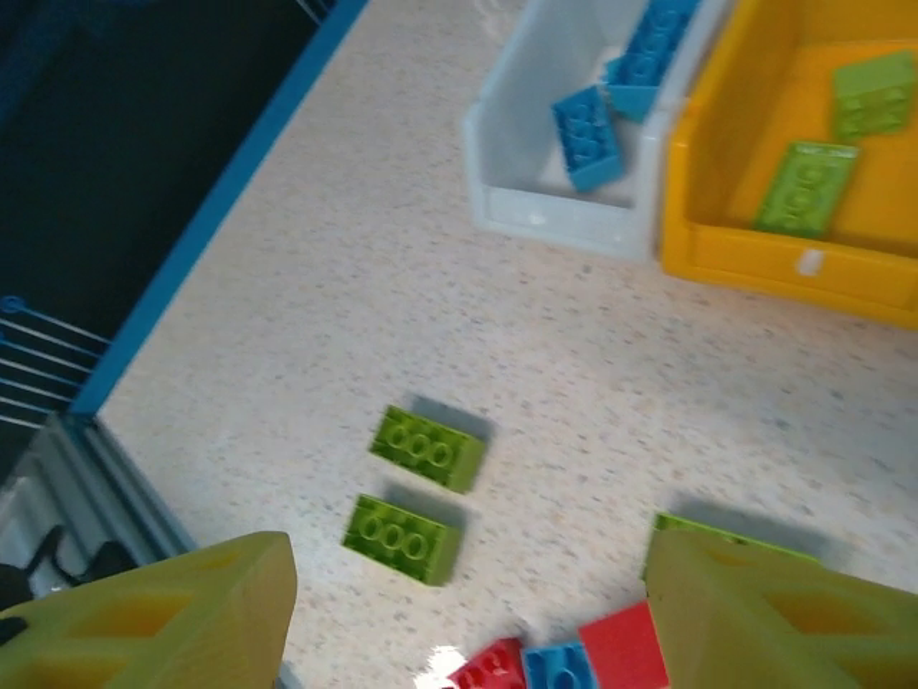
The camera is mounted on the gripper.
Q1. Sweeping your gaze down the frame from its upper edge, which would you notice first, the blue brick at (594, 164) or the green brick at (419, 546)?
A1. the blue brick

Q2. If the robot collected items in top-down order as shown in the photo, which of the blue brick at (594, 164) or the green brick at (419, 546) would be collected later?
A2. the green brick

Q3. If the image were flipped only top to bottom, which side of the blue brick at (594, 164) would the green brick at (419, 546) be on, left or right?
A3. left

